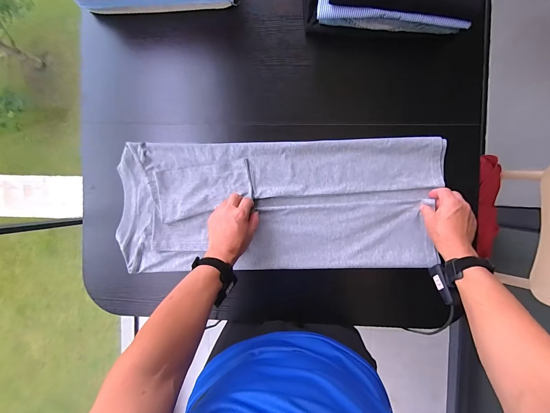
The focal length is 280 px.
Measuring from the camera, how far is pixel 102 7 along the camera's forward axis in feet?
2.10

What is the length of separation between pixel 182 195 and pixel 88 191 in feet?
0.78

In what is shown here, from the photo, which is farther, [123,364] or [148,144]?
[148,144]

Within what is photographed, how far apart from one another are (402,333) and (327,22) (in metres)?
1.48

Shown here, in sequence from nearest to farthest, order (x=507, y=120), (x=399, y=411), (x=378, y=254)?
(x=378, y=254) → (x=399, y=411) → (x=507, y=120)

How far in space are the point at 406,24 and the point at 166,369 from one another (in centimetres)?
71.6

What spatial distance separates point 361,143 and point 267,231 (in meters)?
0.28

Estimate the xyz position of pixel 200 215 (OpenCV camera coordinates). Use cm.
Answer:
(-17.2, 2.0, 63.8)

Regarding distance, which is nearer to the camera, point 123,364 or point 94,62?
point 123,364

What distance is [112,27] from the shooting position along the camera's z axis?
693mm

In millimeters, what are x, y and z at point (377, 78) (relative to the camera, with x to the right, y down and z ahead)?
(265, -330, 719)

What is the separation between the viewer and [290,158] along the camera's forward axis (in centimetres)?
62.3

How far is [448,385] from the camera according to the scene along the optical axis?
4.503 feet

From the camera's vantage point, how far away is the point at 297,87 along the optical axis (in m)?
0.77

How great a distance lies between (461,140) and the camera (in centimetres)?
63.6

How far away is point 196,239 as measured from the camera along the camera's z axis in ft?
2.10

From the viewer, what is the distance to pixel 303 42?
0.64m

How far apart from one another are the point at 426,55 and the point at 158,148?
66.0 cm

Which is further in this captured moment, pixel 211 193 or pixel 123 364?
pixel 211 193

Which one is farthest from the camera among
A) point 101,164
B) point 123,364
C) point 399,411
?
point 399,411

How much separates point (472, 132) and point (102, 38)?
895 mm

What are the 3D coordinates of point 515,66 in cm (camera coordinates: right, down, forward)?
(135.4, -78.5, 156.2)

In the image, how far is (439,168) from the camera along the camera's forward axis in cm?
60.4
